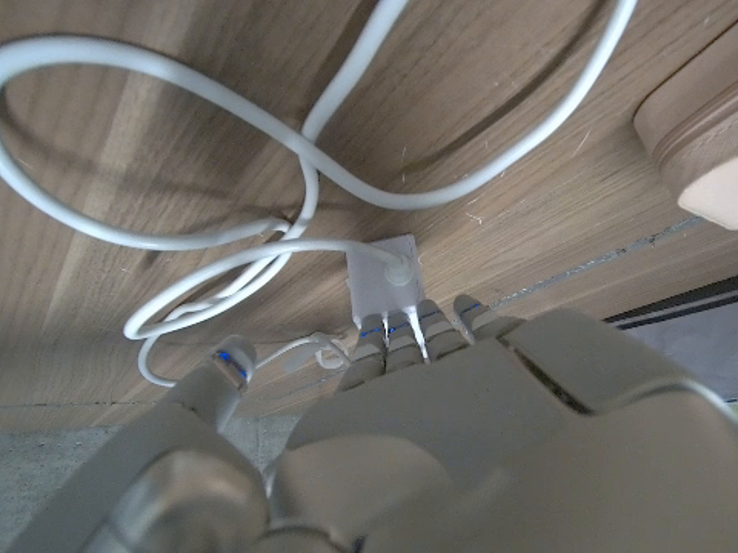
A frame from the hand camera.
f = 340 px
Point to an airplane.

I can't see the airplane here.

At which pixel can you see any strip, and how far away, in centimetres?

[382, 283], 14.9 centimetres

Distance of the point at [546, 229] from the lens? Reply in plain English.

Seen from the camera, the point at [546, 229] lies at a depth of 19.2 centimetres.

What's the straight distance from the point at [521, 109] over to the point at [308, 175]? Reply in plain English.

Straight-line distance, the point at [521, 109] to the point at [308, 175]: 7.5 centimetres.

